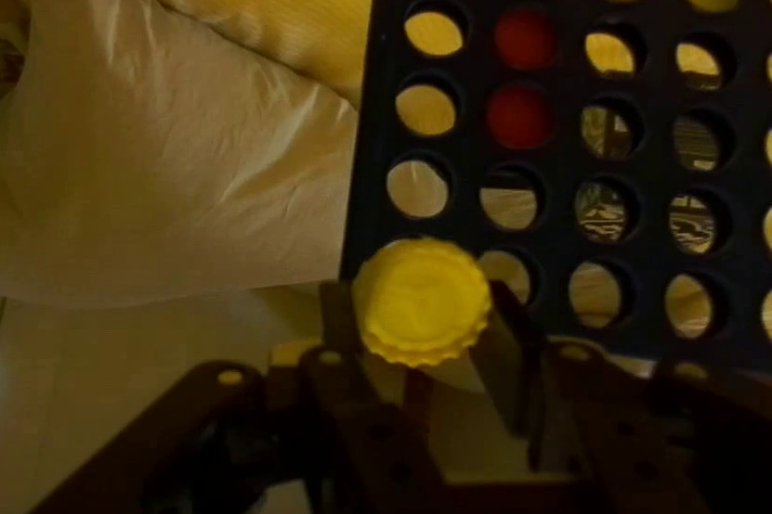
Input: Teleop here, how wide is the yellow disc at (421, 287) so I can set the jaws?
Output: Something like 3.0cm.
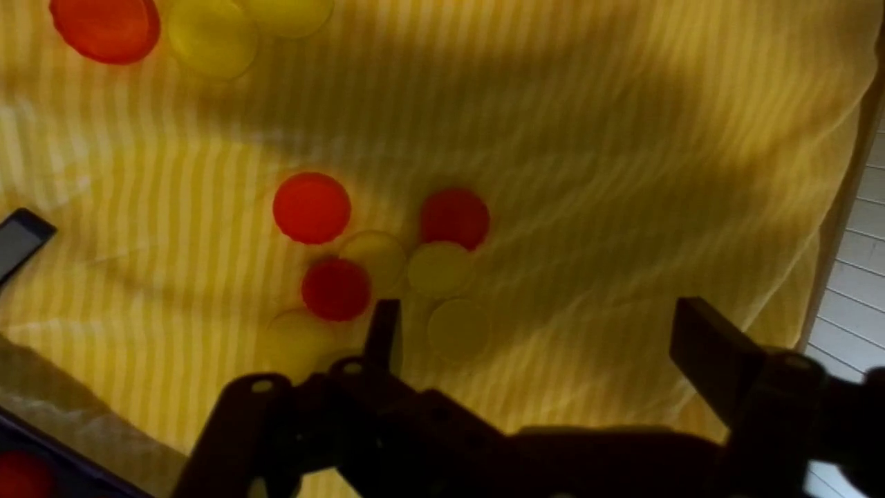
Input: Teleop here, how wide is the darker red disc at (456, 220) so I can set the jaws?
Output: Something like 3.1cm.
